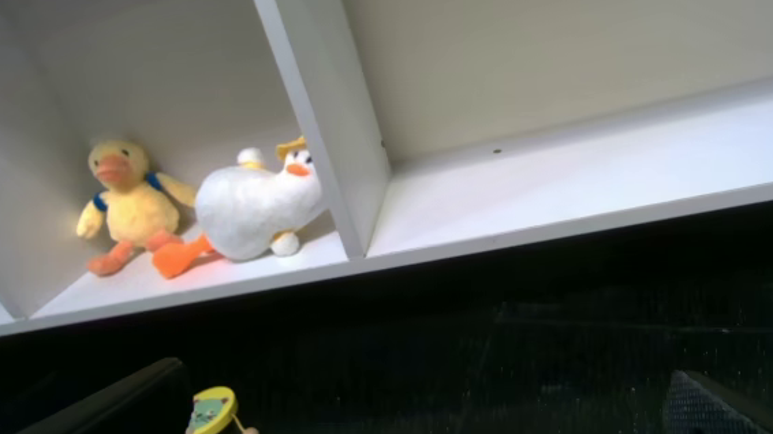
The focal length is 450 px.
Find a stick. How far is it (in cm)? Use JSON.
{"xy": [212, 415], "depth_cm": 33.3}
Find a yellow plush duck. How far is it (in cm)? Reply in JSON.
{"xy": [127, 205], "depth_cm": 43.2}
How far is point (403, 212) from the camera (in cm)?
37.4
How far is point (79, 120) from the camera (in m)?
0.46
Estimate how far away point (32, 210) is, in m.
0.41
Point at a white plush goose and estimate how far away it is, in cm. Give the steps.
Location: (253, 206)
Edges: (225, 168), (245, 260)
Size in pixels = √((245 − 225)² + (260 − 168)²) = 94 px
True size ≈ 7.5 cm
Depth = focal length × true size ÷ size in pixels = 450 × 7.5 ÷ 94 = 35.9 cm
